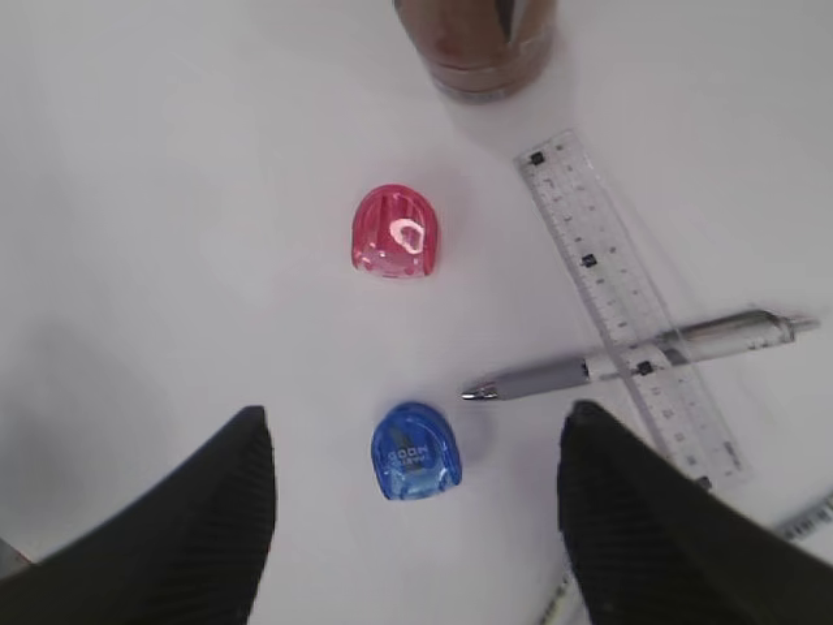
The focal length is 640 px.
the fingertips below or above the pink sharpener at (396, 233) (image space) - Below.
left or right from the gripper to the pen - Right.
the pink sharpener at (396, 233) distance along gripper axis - 16.4 centimetres.
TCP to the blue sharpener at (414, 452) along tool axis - 12.5 centimetres.
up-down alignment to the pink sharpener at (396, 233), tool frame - Down: 2.0 centimetres.
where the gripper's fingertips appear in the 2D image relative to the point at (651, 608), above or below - Above.
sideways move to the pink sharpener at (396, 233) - Left: 0.4 centimetres.
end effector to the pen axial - 13.6 centimetres.
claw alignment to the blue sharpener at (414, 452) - Right: 0.2 centimetres, down: 10.8 centimetres.
